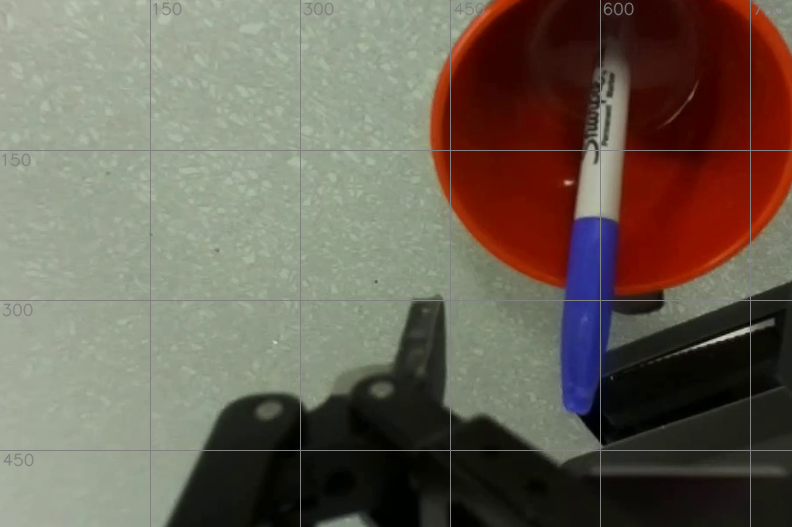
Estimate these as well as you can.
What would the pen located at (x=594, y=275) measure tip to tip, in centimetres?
10.6 centimetres
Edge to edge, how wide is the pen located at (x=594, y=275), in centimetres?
1.2 centimetres
